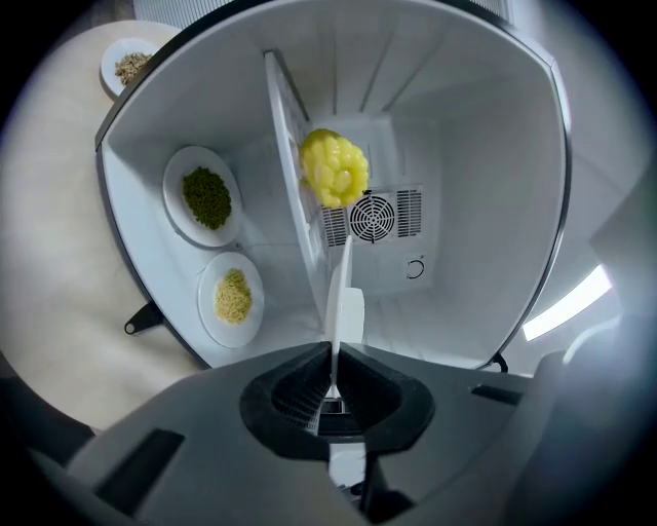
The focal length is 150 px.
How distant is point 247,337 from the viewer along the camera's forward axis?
230 millimetres

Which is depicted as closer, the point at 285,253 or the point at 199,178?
the point at 199,178

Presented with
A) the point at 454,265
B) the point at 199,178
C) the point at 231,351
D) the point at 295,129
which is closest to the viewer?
the point at 295,129

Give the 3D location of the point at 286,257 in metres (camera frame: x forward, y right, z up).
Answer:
(0.303, -0.087, 0.014)

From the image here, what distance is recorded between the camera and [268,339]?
0.882ft

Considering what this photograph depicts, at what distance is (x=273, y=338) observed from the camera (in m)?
0.272

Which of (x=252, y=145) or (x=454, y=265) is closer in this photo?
(x=252, y=145)

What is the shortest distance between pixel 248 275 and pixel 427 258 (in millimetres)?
353

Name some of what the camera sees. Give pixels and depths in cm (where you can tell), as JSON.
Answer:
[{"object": "corn cob", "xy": [333, 168], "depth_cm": 9.2}, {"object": "wire shelf", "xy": [291, 195]}]

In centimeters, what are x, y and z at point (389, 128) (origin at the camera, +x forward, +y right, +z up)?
(19.0, 9.3, 21.5)

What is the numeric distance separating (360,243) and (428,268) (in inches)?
6.45

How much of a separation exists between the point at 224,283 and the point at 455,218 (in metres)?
0.375

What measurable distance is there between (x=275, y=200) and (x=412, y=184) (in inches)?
9.42

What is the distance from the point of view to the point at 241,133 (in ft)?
0.540

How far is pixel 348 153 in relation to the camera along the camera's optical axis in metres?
0.091

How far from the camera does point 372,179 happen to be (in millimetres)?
232

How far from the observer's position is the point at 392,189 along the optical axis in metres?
0.239

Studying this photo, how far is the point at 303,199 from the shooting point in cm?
11.3
